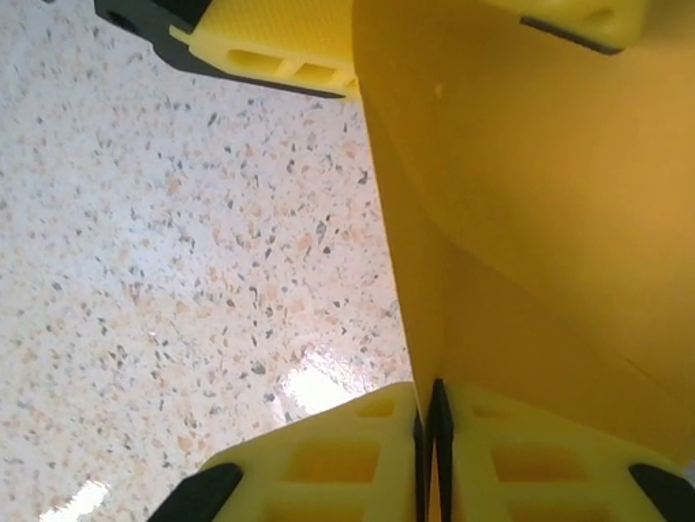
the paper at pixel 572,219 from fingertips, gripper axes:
Right by 29 millimeters, then up by 22 millimeters, then forward by 31 millimeters.
